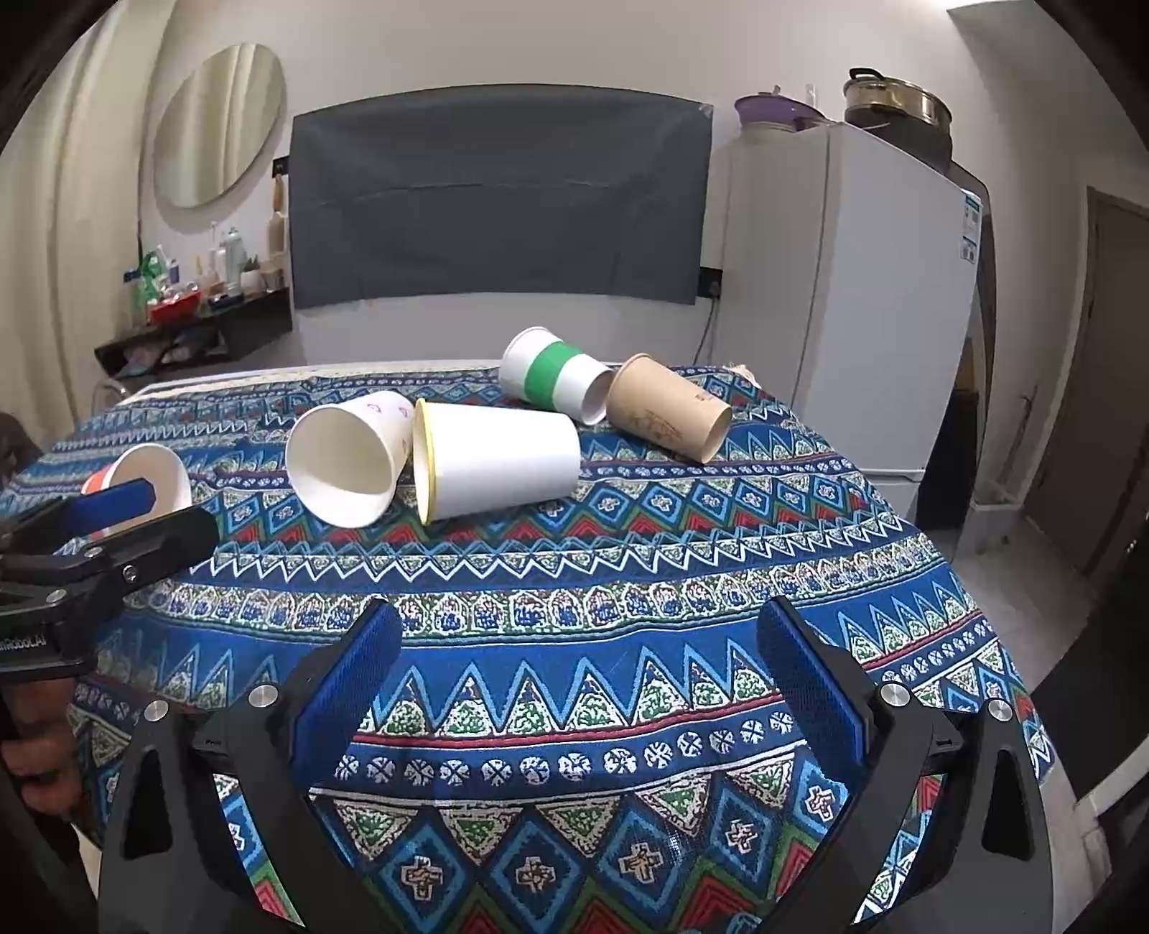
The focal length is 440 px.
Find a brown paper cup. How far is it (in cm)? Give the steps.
Location: (652, 403)
Endpoints: (655, 442), (683, 377)
Size in pixels = sqrt((683 - 655)^2 + (442 - 377)^2) = 71 px
Real size ≈ 5.6 cm
Depth = focal length * real size / size in pixels = 440 * 5.6 / 71 = 34.7 cm
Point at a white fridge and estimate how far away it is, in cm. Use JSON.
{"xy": [852, 248], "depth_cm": 60.2}
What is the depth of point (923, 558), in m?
0.24
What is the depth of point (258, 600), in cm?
18.5
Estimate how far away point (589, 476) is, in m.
0.31
